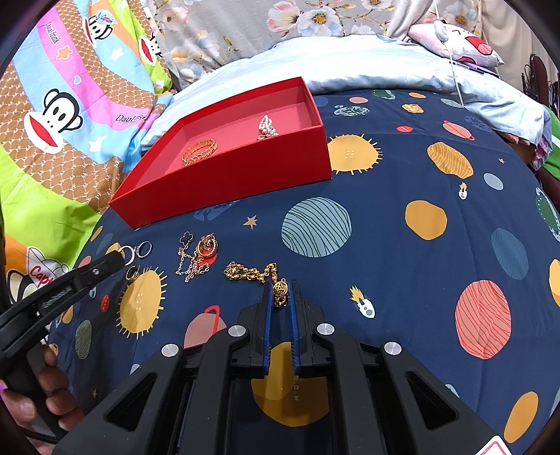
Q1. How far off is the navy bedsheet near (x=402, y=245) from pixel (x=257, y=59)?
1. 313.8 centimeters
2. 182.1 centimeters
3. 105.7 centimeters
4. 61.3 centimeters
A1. 3

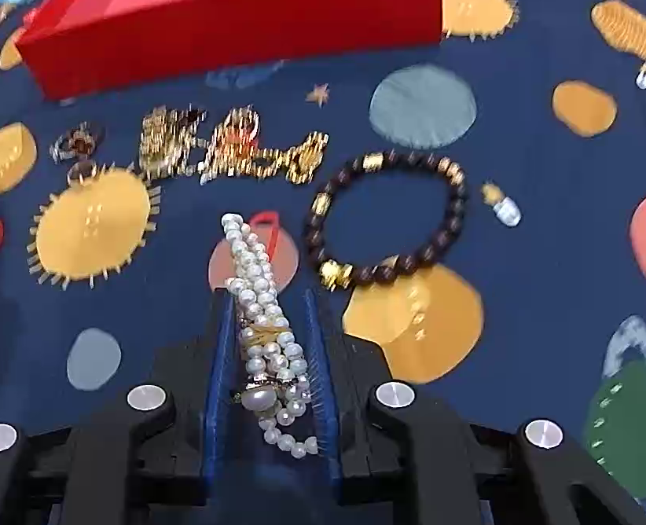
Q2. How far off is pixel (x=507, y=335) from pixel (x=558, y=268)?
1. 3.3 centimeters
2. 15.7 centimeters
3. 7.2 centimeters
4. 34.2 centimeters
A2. 1

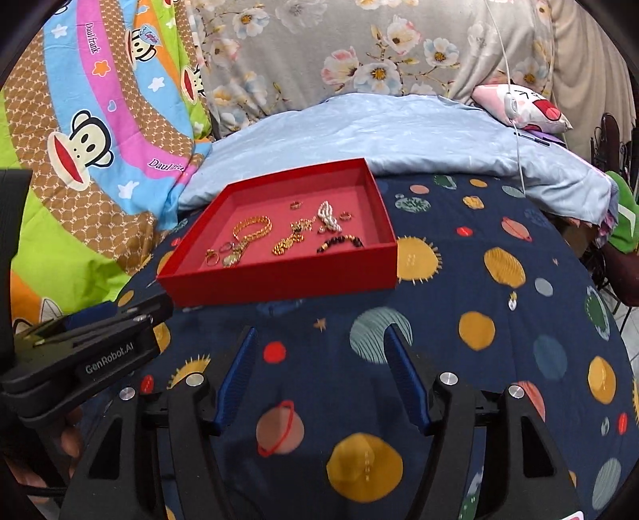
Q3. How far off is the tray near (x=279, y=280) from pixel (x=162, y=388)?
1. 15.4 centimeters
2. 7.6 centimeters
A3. 1

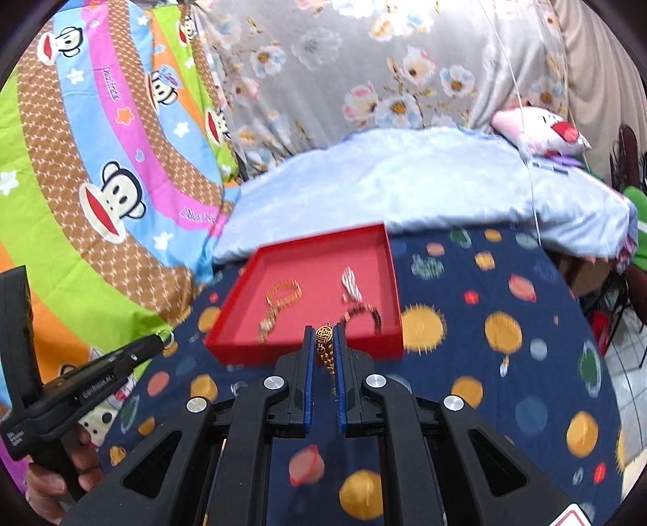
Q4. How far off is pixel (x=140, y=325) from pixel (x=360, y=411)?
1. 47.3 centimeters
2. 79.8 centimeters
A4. 1

